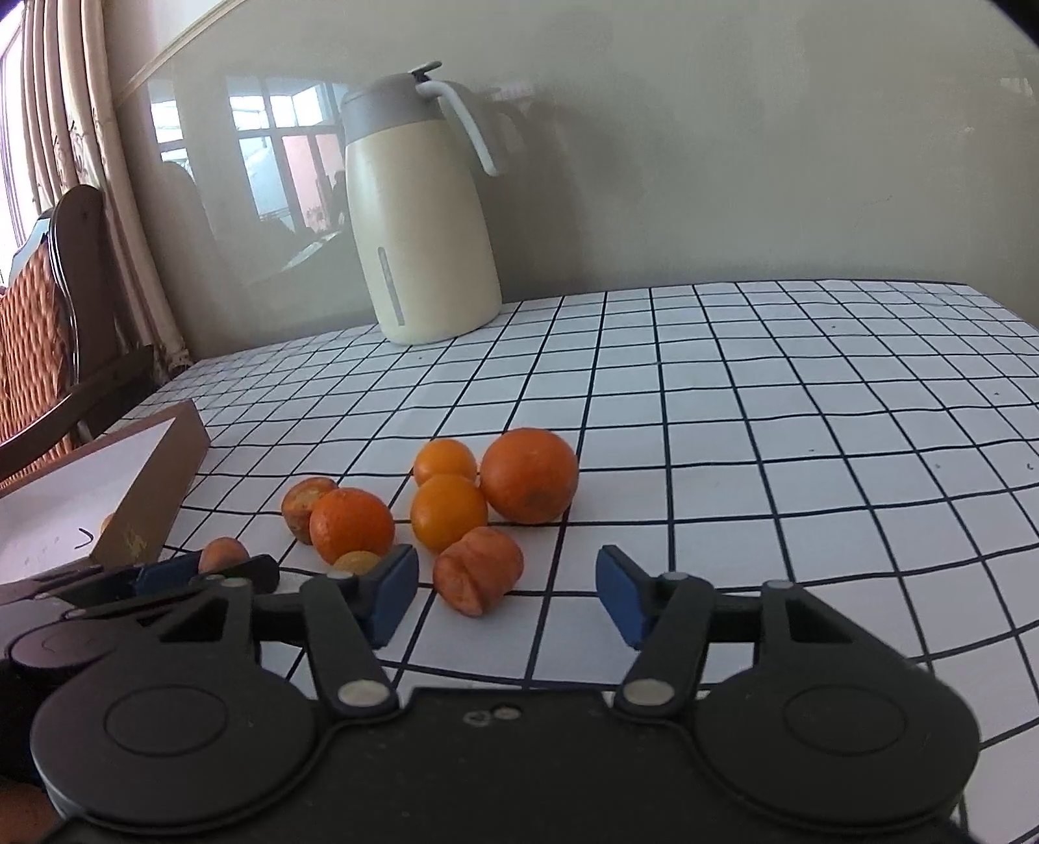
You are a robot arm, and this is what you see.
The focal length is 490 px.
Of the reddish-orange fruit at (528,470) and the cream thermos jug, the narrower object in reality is the reddish-orange fruit.
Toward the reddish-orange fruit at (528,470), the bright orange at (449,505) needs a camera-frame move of 3.2 cm right, 1.5 cm up and 0.2 cm back.
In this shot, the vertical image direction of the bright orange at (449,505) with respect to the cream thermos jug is down.
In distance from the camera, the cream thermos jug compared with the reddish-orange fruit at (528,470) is farther.
